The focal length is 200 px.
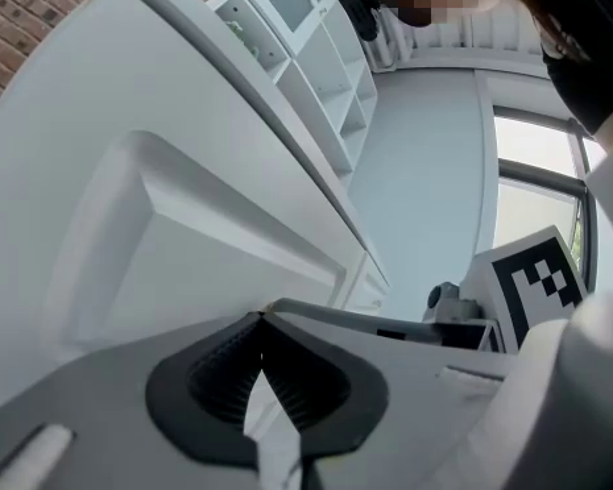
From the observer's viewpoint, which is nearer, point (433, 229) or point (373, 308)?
point (373, 308)

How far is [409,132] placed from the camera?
1.356m

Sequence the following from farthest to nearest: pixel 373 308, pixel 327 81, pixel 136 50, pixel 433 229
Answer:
pixel 433 229, pixel 327 81, pixel 373 308, pixel 136 50

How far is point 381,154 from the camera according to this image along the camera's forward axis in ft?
4.596

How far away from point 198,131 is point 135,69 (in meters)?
0.042

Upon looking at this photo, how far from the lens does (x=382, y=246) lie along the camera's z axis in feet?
4.064

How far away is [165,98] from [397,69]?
2.500m

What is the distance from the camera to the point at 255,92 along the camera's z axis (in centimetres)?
9.0

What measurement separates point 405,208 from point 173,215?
4.490 ft

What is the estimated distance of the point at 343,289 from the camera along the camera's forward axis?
277 mm

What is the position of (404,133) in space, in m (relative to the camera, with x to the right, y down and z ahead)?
(0.786, -0.820, 1.368)

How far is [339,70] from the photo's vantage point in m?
0.767

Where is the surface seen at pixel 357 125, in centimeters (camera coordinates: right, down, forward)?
(34.7, -72.4, 111.9)

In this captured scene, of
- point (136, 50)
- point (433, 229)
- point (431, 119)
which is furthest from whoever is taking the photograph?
point (431, 119)

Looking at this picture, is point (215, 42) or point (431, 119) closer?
point (215, 42)

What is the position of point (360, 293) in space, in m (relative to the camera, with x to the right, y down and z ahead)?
(0.104, 0.092, 0.388)

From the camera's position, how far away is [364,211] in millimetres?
1342

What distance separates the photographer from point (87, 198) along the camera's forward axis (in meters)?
0.049

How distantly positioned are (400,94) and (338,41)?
0.952m

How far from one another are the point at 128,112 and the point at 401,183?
1.474 metres

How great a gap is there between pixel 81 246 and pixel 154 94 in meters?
0.076

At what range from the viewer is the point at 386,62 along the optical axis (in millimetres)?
1326

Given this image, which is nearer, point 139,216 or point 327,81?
point 139,216
